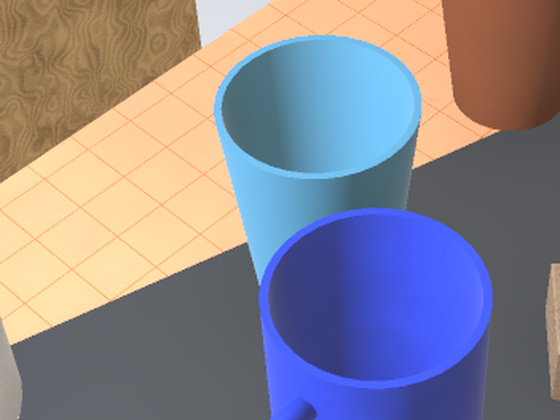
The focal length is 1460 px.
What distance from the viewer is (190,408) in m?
0.600

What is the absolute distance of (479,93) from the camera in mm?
684

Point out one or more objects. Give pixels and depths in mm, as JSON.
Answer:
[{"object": "cup", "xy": [517, 27], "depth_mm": 640}]

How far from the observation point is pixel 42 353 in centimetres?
62.4

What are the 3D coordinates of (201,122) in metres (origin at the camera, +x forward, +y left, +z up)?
(0.716, 0.038, 0.043)

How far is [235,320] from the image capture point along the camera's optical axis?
24.80 inches

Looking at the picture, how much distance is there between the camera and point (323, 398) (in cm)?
47.3

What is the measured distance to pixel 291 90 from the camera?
1.940ft

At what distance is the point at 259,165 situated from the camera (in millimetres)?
533

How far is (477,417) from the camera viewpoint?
51.2cm
